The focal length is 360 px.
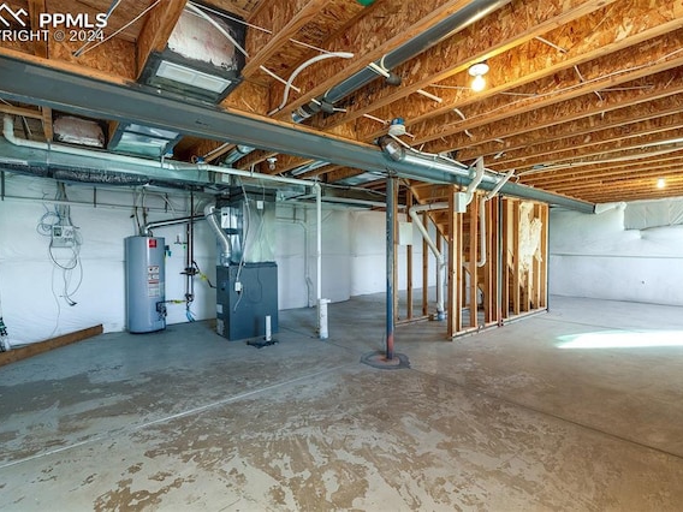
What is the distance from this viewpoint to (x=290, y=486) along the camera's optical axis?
182 cm

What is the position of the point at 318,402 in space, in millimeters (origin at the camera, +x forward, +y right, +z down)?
(2785, -185, 1145)

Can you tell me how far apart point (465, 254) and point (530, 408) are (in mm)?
3523

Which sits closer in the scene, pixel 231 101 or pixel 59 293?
pixel 231 101

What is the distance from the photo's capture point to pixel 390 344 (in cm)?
382

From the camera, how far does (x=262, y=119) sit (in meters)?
2.59

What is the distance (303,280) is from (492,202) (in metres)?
3.83

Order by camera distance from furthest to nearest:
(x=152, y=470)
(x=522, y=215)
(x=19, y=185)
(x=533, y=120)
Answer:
(x=522, y=215) → (x=19, y=185) → (x=533, y=120) → (x=152, y=470)

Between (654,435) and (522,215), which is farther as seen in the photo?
(522,215)

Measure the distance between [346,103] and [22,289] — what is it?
4417mm

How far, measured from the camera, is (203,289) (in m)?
5.86

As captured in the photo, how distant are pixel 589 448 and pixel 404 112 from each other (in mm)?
2601

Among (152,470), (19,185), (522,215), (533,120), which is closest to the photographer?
(152,470)

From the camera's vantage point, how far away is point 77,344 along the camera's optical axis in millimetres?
4381

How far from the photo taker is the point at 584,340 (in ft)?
15.1

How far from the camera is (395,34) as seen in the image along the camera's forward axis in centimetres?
166

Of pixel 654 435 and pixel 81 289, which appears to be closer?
pixel 654 435

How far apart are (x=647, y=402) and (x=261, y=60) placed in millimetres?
3688

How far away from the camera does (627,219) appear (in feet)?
26.3

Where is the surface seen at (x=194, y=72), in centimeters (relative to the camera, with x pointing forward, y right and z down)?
(195, -81, -101)

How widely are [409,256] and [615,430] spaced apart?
144 inches

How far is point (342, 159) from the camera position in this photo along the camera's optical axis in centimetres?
315

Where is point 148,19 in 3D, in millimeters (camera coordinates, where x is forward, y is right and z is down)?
(1829, -995, -1217)
